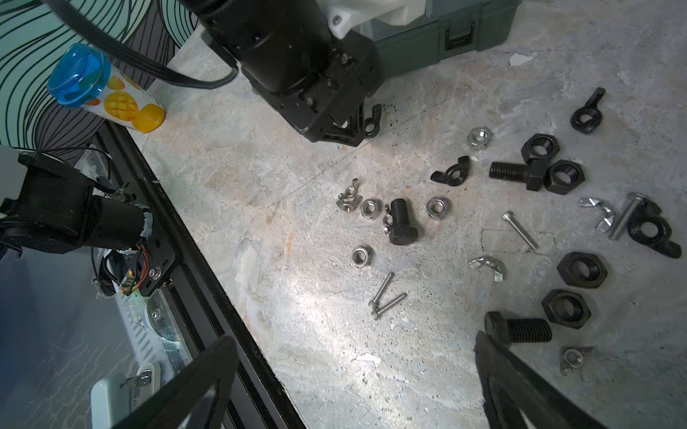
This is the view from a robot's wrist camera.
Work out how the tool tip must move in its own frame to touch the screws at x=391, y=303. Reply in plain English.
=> The TCP reaches the screws at x=391, y=303 after a tool-frame translation of 3.9 cm right, 8.4 cm down and 10.4 cm forward.
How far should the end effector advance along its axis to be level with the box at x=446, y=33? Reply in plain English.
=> Depth-wise, along the approach, the box at x=446, y=33 lies in front of the fingers by 23.3 cm.
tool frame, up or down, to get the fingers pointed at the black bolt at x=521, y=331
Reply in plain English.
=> To aim directly at the black bolt at x=521, y=331, the end effector must shift, in its own frame, down.
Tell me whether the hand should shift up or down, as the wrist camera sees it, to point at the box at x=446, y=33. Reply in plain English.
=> In my own camera frame, to point at the box at x=446, y=33 I have to go up.
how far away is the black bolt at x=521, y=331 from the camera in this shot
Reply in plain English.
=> Relative to the camera, the black bolt at x=521, y=331 sits at a depth of 18.1 cm.
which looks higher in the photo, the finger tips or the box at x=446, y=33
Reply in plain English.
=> In the photo, the box at x=446, y=33 appears higher than the finger tips.
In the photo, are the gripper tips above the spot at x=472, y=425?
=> Yes.
